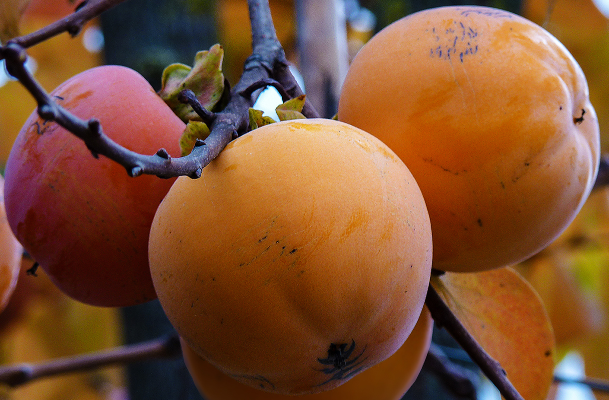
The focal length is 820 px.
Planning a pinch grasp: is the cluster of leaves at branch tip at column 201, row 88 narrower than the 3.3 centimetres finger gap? yes
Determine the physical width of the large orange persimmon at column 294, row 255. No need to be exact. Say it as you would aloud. seven centimetres
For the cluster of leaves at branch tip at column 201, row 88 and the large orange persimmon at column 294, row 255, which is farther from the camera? the cluster of leaves at branch tip
